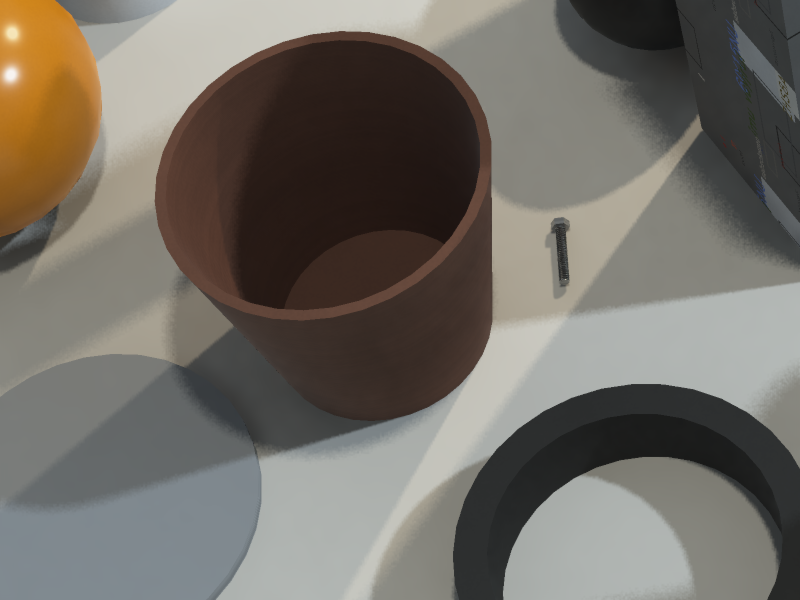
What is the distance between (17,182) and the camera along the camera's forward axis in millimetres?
829

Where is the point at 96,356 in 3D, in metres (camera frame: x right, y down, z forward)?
(-0.087, 0.016, 0.840)

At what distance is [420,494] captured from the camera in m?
0.80

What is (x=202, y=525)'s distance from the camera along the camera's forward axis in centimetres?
80.4

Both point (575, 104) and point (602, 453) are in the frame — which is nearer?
point (602, 453)

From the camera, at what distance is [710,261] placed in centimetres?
82.0

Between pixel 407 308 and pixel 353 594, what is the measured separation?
8.6 centimetres

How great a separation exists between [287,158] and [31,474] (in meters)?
0.11

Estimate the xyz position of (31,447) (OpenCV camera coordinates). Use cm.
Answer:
(-10.4, 4.1, 82.8)

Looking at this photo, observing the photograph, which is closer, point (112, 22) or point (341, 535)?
point (341, 535)

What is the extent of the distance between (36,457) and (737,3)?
23.8 centimetres

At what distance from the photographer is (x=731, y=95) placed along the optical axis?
79.3cm

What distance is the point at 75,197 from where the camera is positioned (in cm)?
87.6

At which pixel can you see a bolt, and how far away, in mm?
(561,244), 828 mm

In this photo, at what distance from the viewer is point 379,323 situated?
752 millimetres

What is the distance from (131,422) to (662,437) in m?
0.15

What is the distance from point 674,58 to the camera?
858 millimetres
